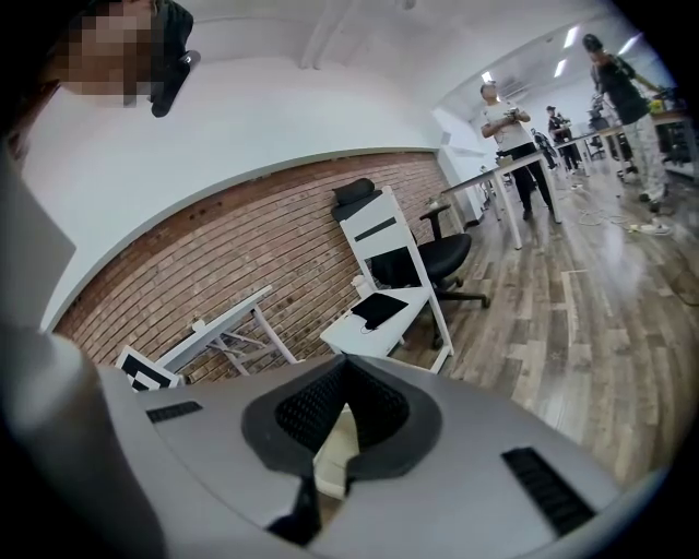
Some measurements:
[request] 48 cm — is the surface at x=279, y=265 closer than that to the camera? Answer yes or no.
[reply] No
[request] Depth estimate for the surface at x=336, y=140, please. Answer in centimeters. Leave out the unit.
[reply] 109.2
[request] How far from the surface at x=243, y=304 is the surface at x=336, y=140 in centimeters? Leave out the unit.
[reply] 136.9
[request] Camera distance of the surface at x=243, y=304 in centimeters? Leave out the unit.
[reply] 44.9
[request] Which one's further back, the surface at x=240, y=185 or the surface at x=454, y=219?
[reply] surface at x=454, y=219
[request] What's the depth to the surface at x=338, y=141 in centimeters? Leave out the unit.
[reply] 109.3
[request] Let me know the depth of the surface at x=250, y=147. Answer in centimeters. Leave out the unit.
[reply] 77.9
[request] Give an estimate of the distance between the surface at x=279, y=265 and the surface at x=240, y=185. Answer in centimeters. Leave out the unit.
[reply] 60.6
